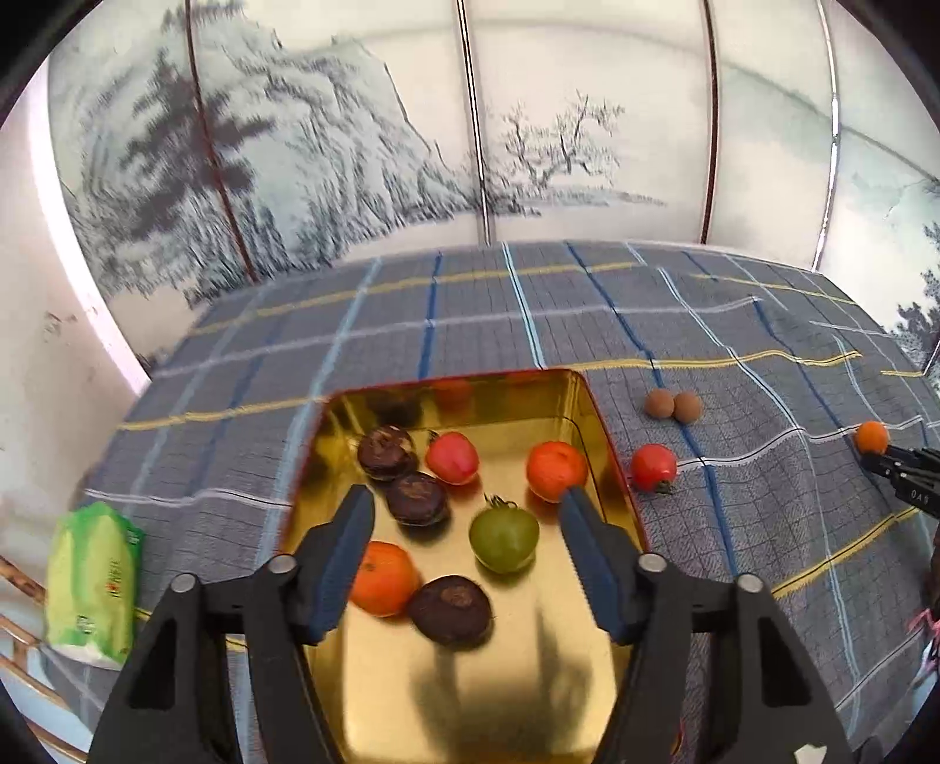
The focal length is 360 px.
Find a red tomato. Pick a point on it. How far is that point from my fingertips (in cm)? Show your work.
Where the fingertips would meet: pixel (466, 493), depth ≈ 13.1 cm
Red tomato: pixel (452, 457), depth ≈ 22.2 cm
Ahead = object depth − fingertip depth = 22.2 − 13.1 = 9.1 cm
Right of the fingertips ≈ -0.9 cm
Down from the fingertips ≈ 0.2 cm
Straight-line distance = √(ahead² + right² + down²) = √(9.1² + (-0.9)² + 0.2²) = 9.1 cm
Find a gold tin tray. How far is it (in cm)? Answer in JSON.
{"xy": [533, 696], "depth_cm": 13.5}
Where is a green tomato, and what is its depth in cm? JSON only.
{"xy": [504, 532], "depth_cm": 17.6}
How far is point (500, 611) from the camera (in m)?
0.173
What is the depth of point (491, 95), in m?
0.473
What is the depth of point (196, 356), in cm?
41.9
